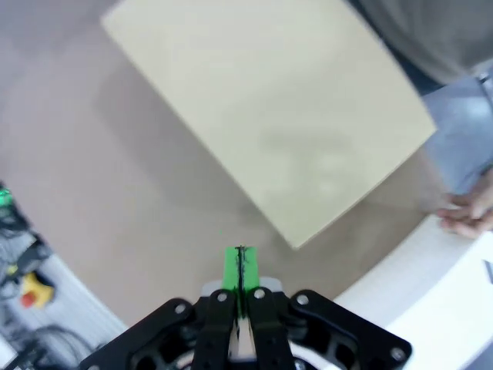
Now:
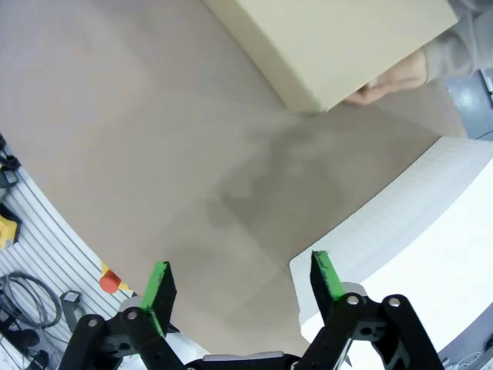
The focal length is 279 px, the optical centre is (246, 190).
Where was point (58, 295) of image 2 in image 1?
[93, 345]
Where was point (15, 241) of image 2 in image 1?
[52, 302]
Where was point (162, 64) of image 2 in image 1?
[167, 179]
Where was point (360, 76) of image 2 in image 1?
[329, 211]
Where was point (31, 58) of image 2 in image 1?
[49, 164]
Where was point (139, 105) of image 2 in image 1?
[152, 215]
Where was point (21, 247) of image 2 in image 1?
[57, 306]
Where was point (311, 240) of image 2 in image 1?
hidden
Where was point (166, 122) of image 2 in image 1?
[177, 229]
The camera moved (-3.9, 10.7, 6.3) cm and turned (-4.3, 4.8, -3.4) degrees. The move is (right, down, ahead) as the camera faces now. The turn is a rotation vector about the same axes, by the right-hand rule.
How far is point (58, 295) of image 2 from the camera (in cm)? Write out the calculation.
In image 1: (93, 345)
Lens distortion: too large to triangulate
Depth: about 55.0 cm
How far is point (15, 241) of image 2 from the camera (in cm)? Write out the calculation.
In image 1: (52, 302)
Lens distortion: too large to triangulate
Depth: about 50.2 cm
